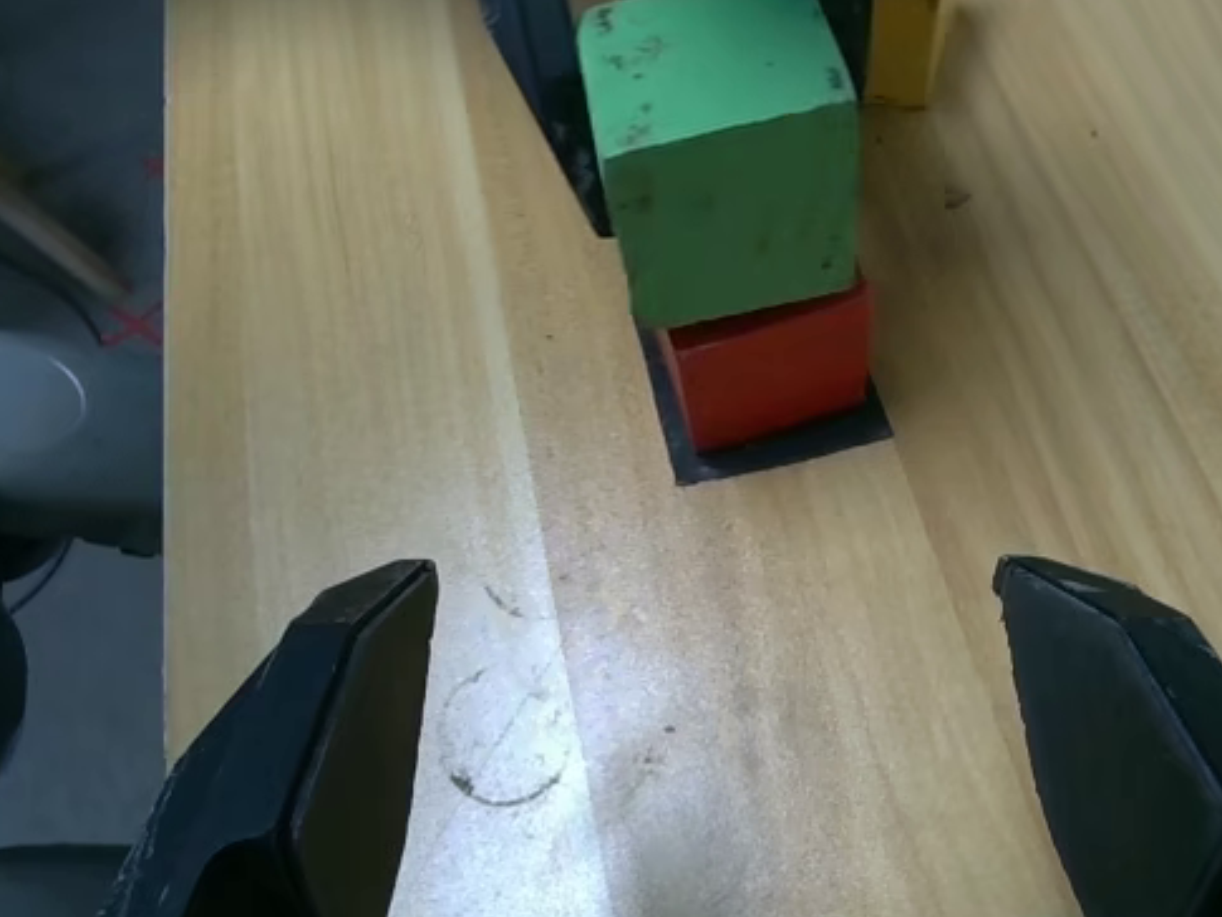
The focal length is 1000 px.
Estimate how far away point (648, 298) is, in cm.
17.5
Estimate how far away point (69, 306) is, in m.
1.32
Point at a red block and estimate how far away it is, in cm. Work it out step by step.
Location: (772, 361)
Endpoints: (673, 398), (867, 345)
Span in the image = √((867 - 673)² + (398 - 345)²) = 201 px
Actual span ≈ 4.1 cm
Distance from the camera = focal length × actual span / span in the image = 1000 × 4.1 / 201 = 20.4 cm
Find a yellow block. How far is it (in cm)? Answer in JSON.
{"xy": [910, 18], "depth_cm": 23.0}
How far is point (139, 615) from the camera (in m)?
1.09
